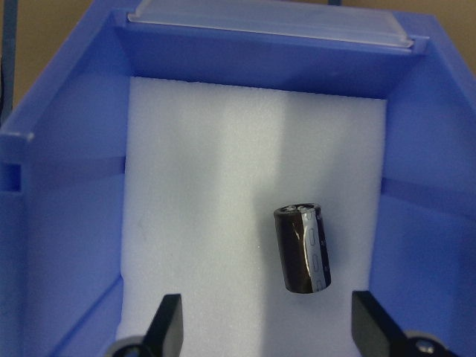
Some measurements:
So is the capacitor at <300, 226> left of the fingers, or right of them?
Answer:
right
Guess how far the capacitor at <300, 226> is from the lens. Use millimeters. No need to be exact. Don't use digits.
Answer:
two hundred twenty-nine millimetres
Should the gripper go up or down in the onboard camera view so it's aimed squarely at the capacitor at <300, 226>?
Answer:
up
